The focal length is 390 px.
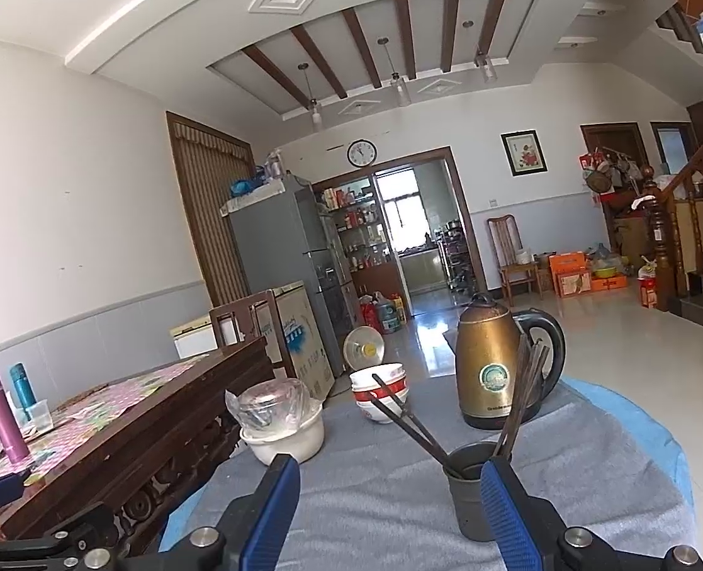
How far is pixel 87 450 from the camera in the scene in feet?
1.68

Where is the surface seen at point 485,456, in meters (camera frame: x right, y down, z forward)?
(0.162, 0.203, 0.414)

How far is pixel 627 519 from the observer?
28.9 centimetres

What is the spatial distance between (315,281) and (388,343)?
47.28 inches

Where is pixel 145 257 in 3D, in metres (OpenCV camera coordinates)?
(-1.281, -0.226, 2.174)

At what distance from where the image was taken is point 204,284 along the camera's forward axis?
9.041 ft

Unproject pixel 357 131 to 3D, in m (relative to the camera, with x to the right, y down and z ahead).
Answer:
(0.048, -2.026, 4.781)

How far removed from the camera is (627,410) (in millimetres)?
505

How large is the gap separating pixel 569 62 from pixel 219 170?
460.9 centimetres

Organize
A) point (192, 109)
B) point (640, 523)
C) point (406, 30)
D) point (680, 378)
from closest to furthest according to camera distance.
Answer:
point (640, 523) → point (680, 378) → point (406, 30) → point (192, 109)

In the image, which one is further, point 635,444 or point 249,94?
point 249,94

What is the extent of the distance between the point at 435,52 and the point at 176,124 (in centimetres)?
252.8

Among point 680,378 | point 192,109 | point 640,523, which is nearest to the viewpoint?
point 640,523

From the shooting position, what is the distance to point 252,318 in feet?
6.25

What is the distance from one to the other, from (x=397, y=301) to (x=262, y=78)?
3.05 m

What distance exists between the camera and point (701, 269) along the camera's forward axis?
7.369ft

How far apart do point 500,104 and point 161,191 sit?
410.0 centimetres

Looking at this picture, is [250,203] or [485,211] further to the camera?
[485,211]

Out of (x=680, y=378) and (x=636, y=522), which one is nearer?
(x=636, y=522)

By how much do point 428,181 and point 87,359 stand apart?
4.44 meters

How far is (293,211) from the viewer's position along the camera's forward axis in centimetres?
317.3

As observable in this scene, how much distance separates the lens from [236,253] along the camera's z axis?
331.2 cm

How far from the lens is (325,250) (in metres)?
3.75
